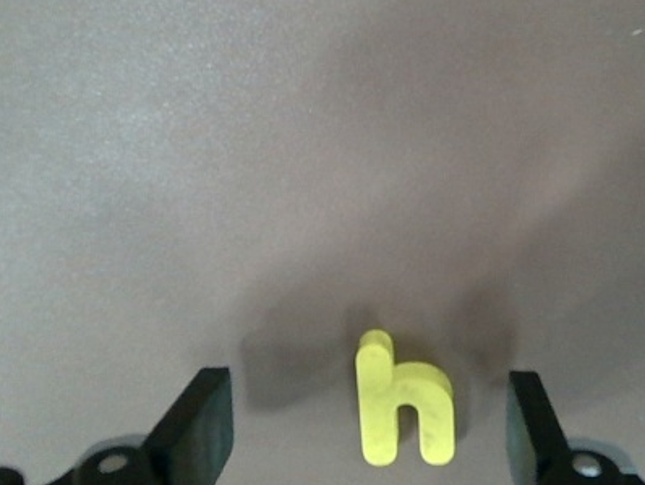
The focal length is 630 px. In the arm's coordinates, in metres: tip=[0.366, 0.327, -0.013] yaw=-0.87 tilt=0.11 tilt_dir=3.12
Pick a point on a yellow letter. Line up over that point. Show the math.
Yellow letter: pixel (388, 385)
Spot straight below the gripper: (374, 398)
Offset right in the picture ≈ 0.005 m
Offset up in the picture ≈ 0.010 m
Picture right, in the arm's axes = (cos(yaw), sin(yaw)) = (cos(-0.87), sin(-0.87)) = (0.645, -0.764)
Picture up, in the arm's axes = (-sin(yaw), cos(yaw)) = (0.764, 0.645)
Move = offset right · picture right + offset up · picture up = 0.005 · (0.645, -0.764) + 0.010 · (0.764, 0.645) = (0.011, 0.003) m
Target = tip + move = (0.366, 0.327) + (0.011, 0.003) = (0.377, 0.330) m
Length of the move = √(0.011² + 0.003²) = 0.011 m
Lined up before the move (within 0.02 m)? 0.011 < 0.02, so yes
